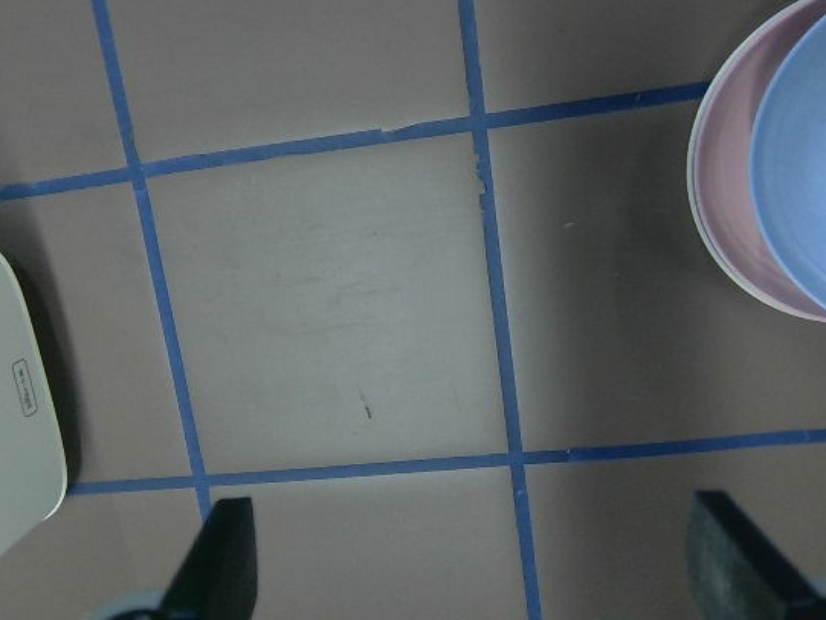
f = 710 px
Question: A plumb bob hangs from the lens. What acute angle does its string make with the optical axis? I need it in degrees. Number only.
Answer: 18

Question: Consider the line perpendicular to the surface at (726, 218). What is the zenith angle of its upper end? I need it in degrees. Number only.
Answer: 34

